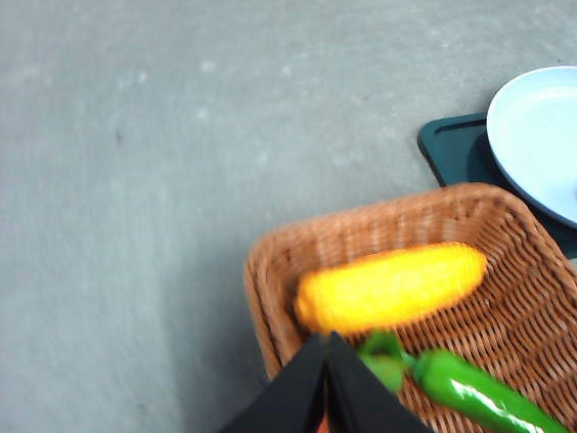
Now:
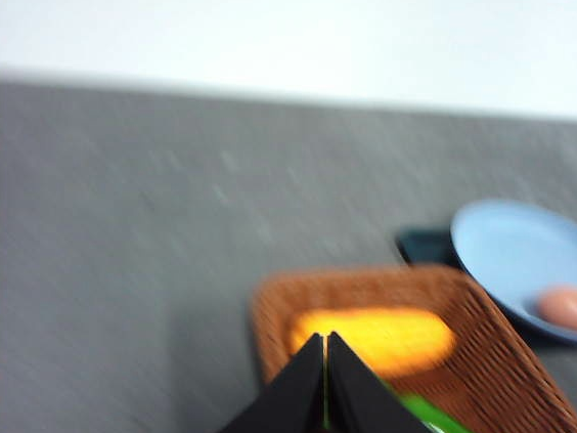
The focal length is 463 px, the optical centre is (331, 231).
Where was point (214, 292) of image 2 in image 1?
[212, 244]
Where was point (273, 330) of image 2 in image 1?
[270, 305]
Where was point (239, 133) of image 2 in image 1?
[218, 26]
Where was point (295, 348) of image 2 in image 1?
[300, 319]
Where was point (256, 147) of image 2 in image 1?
[240, 42]
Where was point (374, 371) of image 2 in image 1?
[397, 326]
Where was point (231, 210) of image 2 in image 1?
[220, 135]
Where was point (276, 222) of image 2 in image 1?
[274, 141]
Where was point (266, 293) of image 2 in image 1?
[258, 259]
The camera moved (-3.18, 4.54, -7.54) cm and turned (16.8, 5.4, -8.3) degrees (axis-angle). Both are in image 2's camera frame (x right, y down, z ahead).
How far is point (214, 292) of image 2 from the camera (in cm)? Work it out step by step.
In image 1: (212, 244)
Lens distortion: small
Corrected for the turn = (212, 244) rotated by (-16.8, -5.4, 8.3) degrees = (146, 365)
Shift in y = 365 - 292 = 73 px
Pixels from centre = 365 - 231 = 134 px
Depth = (focal length * move down - pixels from centre * move ahead) / shift = (463 * 4.54 - 134 * (-7.54)) / 73 = (2102.02 - (-1010.36)) / 73 = 3112.38 / 73 = 42.6 cm
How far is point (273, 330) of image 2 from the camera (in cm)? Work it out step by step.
In image 1: (270, 305)
Lens distortion: small
Corrected for the turn = (270, 305) rotated by (-16.8, -5.4, 8.3) degrees = (195, 444)
Shift in y = 444 - 330 = 114 px
Pixels from centre = 444 - 231 = 213 px
Depth = (focal length * move down - pixels from centre * move ahead) / shift = (463 * 4.54 - 213 * (-7.54)) / 114 = (2102.02 - (-1606.02)) / 114 = 3708.04 / 114 = 32.5 cm
